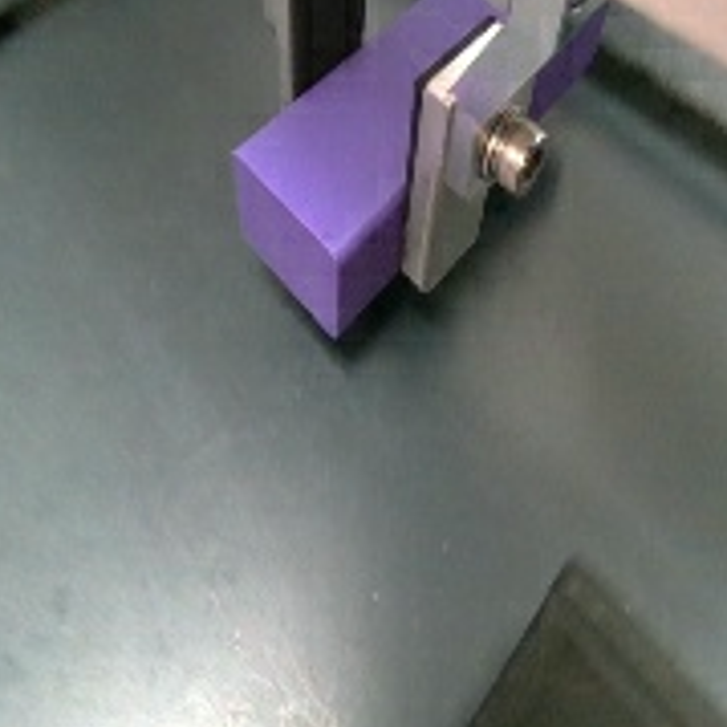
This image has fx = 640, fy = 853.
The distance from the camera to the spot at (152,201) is 6.7 inches.
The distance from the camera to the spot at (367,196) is 5.4 inches.
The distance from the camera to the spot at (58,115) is 7.2 inches.
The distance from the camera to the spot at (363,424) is 5.6 inches.
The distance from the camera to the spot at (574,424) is 5.7 inches.
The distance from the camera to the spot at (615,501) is 5.4 inches.
